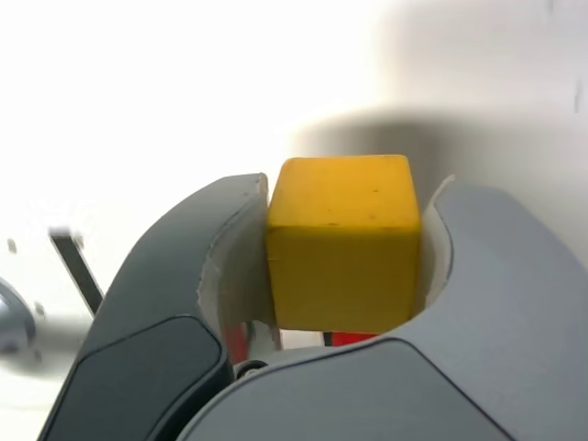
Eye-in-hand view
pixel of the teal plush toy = Not in frame.
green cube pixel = No green cube in this image.
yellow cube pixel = (345, 240)
